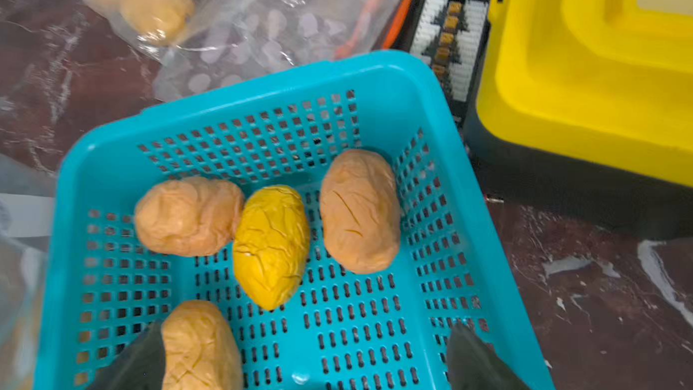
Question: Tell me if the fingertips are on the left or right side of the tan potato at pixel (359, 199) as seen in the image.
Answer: left

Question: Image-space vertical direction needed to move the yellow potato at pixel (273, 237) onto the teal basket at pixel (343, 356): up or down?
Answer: down

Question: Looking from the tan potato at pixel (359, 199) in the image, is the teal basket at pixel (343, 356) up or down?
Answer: down

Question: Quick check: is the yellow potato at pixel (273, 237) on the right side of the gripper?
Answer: no

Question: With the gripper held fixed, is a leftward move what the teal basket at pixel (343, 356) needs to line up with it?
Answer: yes

